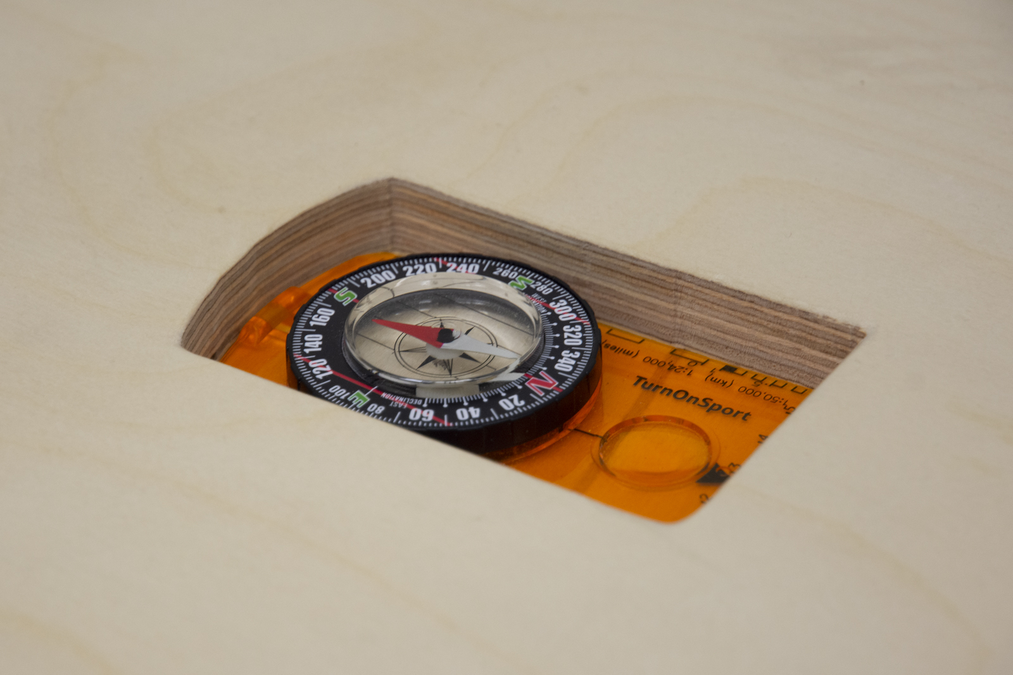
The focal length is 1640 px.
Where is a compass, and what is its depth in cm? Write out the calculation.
Pixel: (452, 348)
Edge pixels: (291, 333), (597, 364)
Size in pixels = √((597 − 291)² + (364 − 333)²) = 308 px
Physical size ≈ 5.1 cm
Distance from the camera = focal length × physical size ÷ size in pixels = 1640 × 5.1 ÷ 308 = 27.2 cm
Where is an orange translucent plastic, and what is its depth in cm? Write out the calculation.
Pixel: (622, 426)
Edge pixels: (241, 333), (756, 446)
Size in pixels = √((756 − 241)² + (446 − 333)²) = 527 px
Physical size ≈ 8.7 cm
Distance from the camera = focal length × physical size ÷ size in pixels = 1640 × 8.7 ÷ 527 = 27.1 cm
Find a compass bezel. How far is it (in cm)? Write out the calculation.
Pixel: (448, 414)
Edge pixels: (290, 353), (600, 371)
Size in pixels = √((600 − 290)² + (371 − 353)²) = 311 px
Physical size ≈ 5.0 cm
Distance from the camera = focal length × physical size ÷ size in pixels = 1640 × 5.0 ÷ 311 = 26.4 cm
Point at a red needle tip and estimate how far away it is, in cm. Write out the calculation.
Pixel: (415, 331)
Edge pixels: (374, 319), (443, 343)
Size in pixels = √((443 − 374)² + (343 − 319)²) = 73 px
Physical size ≈ 1.2 cm
Distance from the camera = focal length × physical size ÷ size in pixels = 1640 × 1.2 ÷ 73 = 27.0 cm
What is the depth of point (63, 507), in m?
0.23
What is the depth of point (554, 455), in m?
0.26
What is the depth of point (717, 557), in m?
0.23
